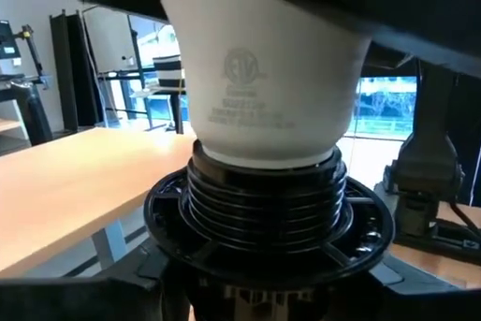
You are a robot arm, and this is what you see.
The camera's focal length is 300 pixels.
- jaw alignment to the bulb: right: 1 millimetre; up: 55 millimetres
